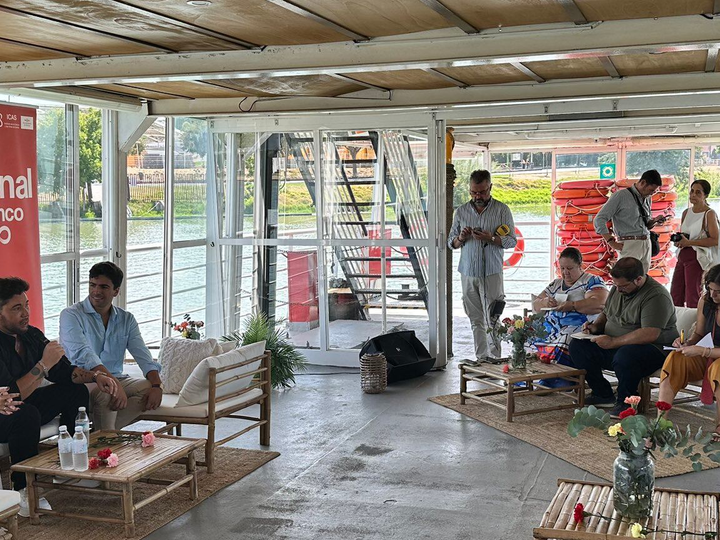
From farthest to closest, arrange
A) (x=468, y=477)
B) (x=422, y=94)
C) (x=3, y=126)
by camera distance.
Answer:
(x=422, y=94) > (x=3, y=126) > (x=468, y=477)

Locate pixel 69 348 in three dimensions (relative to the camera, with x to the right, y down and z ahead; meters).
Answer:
(-1.87, 0.51, 6.15)

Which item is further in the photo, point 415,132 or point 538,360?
point 415,132

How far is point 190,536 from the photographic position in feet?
16.1

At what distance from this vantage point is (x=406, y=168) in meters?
9.55

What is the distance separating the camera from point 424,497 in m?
5.47

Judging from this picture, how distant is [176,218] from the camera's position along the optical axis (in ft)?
31.9

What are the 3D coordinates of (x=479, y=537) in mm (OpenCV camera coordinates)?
(620, 1383, 4801)

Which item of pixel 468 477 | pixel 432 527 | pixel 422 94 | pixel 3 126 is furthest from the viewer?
pixel 422 94

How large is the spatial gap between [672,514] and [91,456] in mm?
3047

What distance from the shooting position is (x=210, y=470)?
598 cm

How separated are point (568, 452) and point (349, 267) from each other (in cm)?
392

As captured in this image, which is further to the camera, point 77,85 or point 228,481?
point 77,85

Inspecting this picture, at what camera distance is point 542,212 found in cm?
2127

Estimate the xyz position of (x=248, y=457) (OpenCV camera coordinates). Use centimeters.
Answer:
(-75, 127, 638)

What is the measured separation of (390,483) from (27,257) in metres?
3.45

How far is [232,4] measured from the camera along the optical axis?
4.66 meters

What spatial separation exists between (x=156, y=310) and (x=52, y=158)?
204 cm

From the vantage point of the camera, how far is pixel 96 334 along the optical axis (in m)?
6.27

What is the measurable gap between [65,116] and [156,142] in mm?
1230

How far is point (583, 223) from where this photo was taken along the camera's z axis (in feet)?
47.7

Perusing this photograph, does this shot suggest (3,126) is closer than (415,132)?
Yes

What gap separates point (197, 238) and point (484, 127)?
3.68 meters
